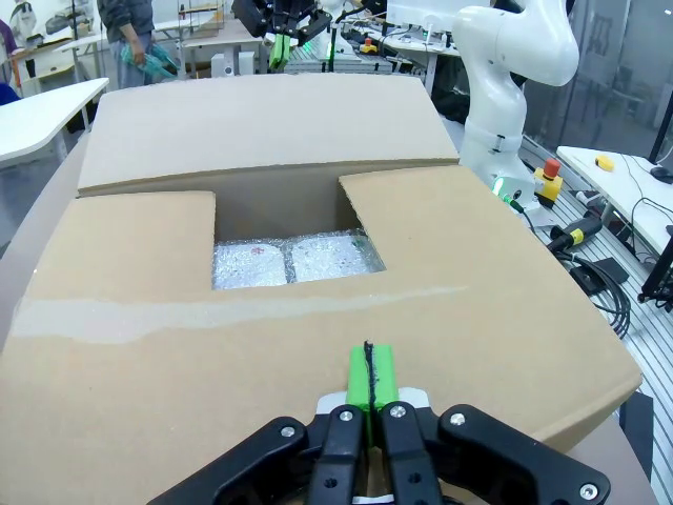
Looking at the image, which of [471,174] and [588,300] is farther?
[471,174]

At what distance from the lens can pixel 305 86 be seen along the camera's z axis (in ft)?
1.147

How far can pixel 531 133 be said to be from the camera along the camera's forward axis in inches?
125.44

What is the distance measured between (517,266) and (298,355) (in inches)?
6.01

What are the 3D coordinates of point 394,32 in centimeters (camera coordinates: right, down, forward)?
(34.6, -129.8, 192.5)

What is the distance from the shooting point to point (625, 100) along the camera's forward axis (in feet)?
6.779

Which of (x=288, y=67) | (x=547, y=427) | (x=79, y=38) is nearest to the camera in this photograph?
(x=547, y=427)

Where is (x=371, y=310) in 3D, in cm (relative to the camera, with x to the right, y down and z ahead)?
(1.9, 2.8, 19.4)

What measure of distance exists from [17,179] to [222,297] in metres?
3.197

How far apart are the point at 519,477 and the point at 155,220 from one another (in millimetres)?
251

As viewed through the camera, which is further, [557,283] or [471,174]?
[471,174]

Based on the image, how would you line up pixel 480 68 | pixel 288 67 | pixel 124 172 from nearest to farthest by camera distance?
pixel 124 172
pixel 480 68
pixel 288 67

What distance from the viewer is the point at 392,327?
0.185 meters

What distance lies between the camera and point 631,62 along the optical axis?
74.05 inches

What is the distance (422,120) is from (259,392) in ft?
0.988

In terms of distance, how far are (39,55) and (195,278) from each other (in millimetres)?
3904

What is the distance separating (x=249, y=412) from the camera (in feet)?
0.469

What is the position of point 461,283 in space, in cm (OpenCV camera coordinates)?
(7.3, 1.6, 21.3)

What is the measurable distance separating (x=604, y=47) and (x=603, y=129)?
67.8 cm

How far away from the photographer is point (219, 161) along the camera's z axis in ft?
0.950

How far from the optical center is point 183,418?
0.137m

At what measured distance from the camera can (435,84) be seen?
2166 mm

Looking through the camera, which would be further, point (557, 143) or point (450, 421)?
point (557, 143)
